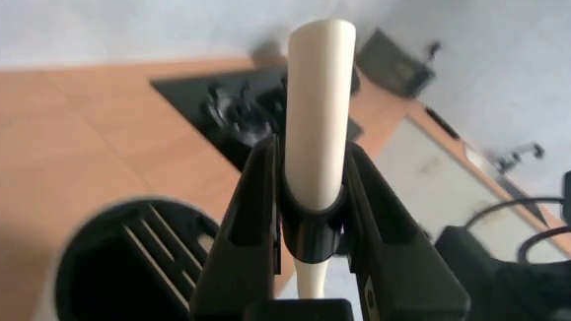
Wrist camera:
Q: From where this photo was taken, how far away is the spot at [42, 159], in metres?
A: 0.449 metres.
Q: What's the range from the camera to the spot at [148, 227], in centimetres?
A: 25.1 centimetres.
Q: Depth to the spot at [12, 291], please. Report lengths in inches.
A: 12.9 inches.
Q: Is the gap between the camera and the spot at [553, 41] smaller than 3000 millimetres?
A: Yes.
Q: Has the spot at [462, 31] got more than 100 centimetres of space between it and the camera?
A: Yes.
